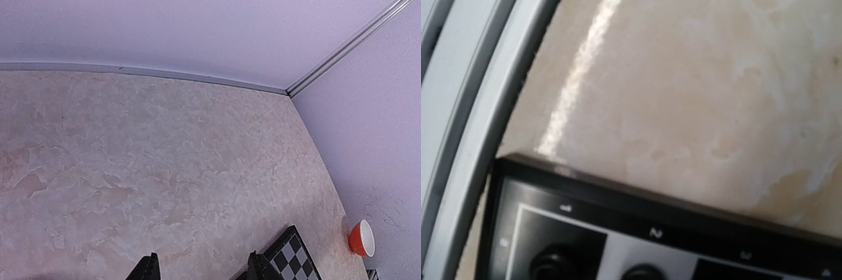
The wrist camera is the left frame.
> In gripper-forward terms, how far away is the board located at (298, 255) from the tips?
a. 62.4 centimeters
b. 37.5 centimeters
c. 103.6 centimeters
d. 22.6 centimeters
d
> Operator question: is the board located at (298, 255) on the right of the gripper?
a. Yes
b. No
a
